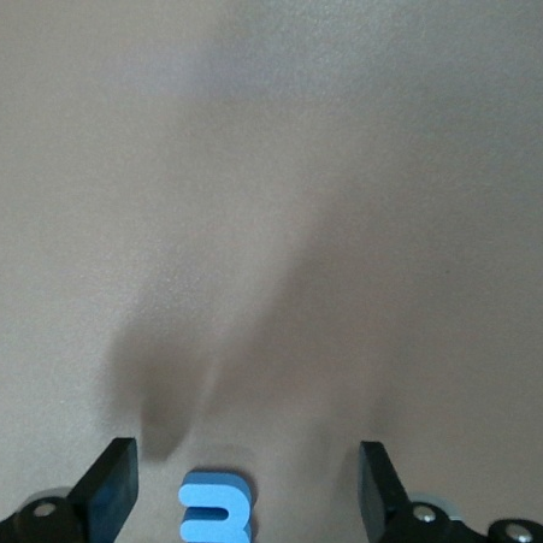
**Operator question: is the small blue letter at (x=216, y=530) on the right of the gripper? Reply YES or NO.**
NO.

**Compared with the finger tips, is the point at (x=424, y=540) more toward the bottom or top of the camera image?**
Bottom.

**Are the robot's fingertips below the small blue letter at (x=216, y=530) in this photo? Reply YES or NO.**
NO.

